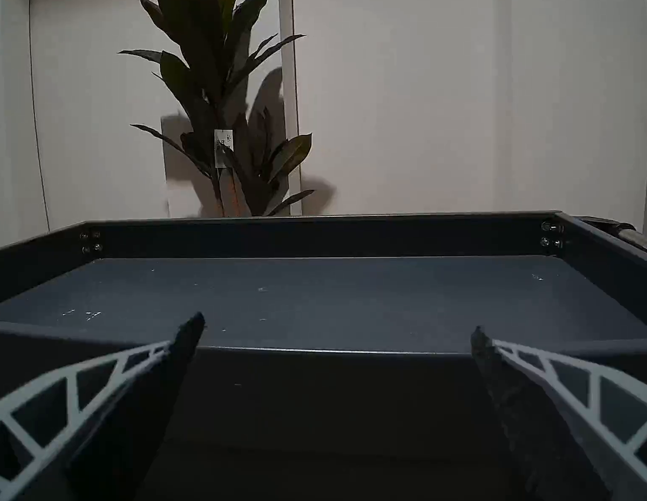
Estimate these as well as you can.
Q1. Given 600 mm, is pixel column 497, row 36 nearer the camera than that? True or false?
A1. false

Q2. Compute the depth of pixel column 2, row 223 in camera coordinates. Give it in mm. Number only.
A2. 1746

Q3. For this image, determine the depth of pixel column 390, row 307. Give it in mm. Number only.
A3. 378

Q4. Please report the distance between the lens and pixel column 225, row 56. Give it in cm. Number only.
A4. 123.8

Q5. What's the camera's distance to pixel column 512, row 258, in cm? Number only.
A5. 49.4

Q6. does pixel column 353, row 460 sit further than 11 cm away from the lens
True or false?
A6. true

